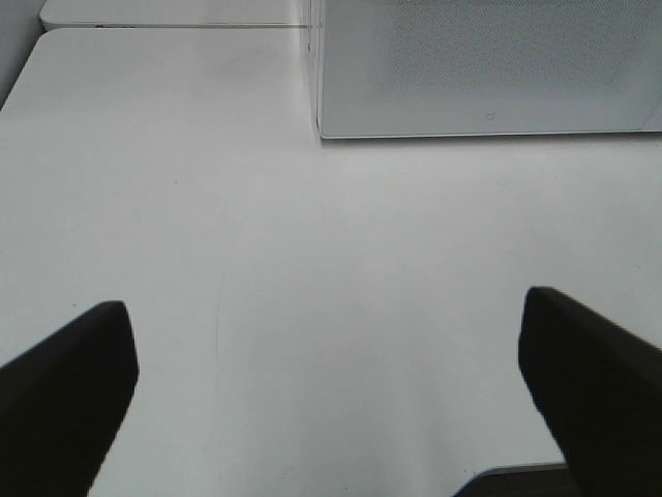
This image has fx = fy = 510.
Find the depth of the point at (399, 344).
0.399 metres

How far from the camera would you say the point at (199, 384) is?
0.373 metres

What's the range from the camera to the point at (222, 178)?
0.511 metres

What distance separates the point at (495, 264) from the camera?
0.452 metres

Estimate, in the real 3D scene, the distance from the point at (293, 244) to the point at (222, 178).
0.111 metres

